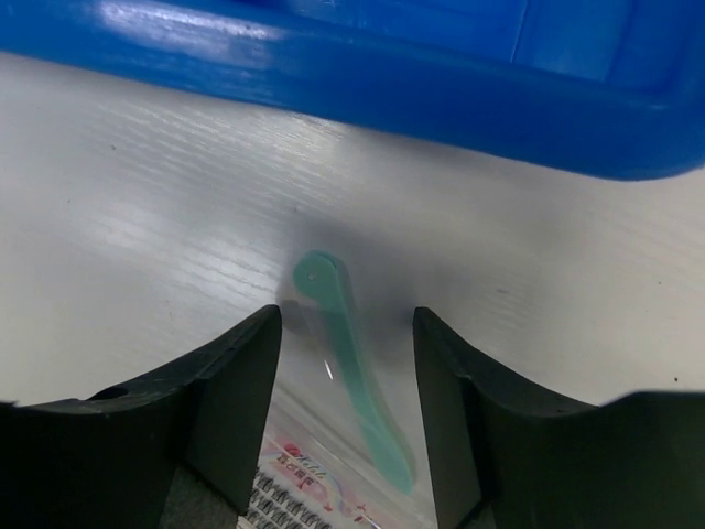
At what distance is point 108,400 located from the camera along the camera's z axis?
0.227 feet

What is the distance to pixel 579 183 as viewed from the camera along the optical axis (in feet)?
0.433

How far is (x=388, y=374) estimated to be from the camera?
157 millimetres

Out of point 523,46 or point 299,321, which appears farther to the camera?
point 299,321

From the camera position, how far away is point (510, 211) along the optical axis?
13.6 cm

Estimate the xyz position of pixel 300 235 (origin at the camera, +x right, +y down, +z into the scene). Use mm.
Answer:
(-21, -9, 143)

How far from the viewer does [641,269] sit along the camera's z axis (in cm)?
14.0

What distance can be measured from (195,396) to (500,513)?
0.175ft

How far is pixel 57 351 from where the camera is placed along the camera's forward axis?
16.3cm

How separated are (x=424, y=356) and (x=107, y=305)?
0.116m

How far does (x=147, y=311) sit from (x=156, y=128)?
65mm

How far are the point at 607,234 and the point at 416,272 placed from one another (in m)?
0.062

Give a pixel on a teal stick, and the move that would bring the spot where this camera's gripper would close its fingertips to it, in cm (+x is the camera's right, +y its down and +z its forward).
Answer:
[350,368], offset (0.2, 2.0, 0.8)

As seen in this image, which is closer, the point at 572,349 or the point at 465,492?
the point at 465,492

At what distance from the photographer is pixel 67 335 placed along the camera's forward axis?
161mm

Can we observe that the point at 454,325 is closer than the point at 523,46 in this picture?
No

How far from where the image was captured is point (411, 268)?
0.144 m

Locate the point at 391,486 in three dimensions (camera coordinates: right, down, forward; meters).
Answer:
(0.012, 0.091, 0.174)
